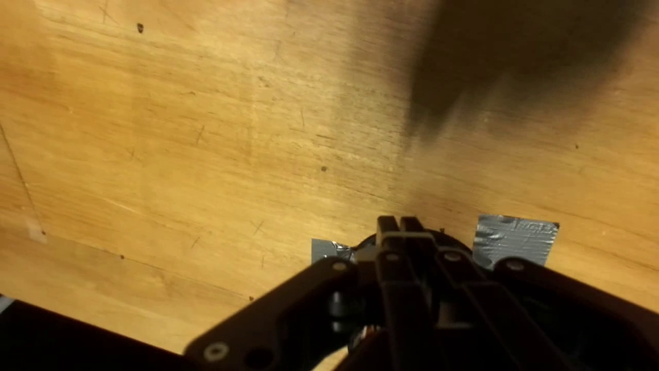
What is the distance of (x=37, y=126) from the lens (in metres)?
0.29

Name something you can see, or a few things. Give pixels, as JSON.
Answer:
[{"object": "rubber band", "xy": [409, 234]}]

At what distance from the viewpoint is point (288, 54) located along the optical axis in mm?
216

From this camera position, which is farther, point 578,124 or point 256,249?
point 256,249

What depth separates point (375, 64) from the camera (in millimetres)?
208

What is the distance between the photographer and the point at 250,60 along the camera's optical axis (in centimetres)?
22.3

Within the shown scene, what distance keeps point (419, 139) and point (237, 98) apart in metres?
0.12

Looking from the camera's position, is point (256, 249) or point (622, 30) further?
point (256, 249)

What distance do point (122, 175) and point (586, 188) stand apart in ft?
1.08

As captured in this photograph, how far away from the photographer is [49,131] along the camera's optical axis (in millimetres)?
294

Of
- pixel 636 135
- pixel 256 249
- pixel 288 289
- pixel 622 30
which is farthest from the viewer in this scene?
pixel 256 249

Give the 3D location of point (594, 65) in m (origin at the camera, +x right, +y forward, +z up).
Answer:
(0.129, 0.184, 0.059)

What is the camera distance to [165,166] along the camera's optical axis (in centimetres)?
28.7

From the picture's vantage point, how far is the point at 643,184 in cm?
21.3

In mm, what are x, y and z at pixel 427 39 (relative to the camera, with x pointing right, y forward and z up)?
(50, 195, 76)

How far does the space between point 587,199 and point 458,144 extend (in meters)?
0.08

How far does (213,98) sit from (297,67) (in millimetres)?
63

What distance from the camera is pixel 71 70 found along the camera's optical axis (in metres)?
0.26
